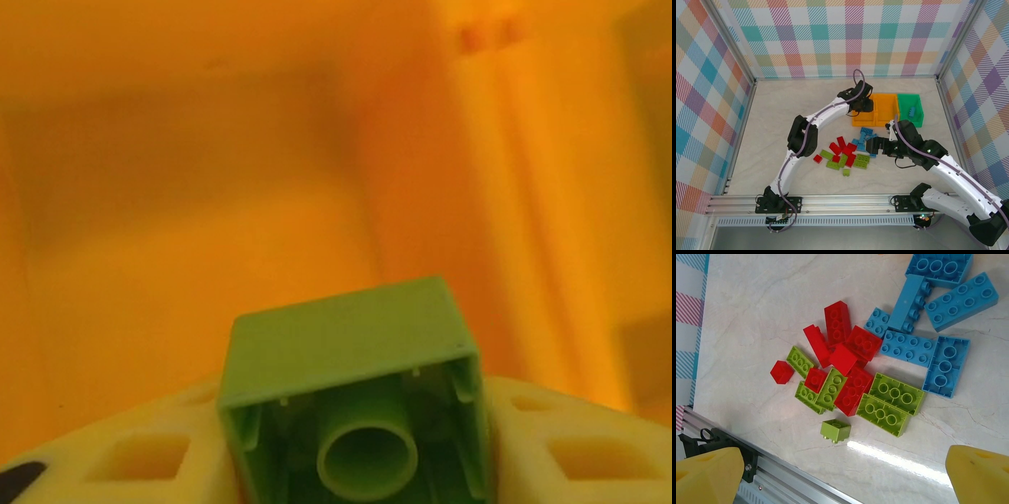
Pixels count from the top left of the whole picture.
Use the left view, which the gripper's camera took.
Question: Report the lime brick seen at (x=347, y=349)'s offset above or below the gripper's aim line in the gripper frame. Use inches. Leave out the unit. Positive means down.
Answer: -0.9

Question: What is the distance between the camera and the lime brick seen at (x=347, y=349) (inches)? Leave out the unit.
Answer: 2.8

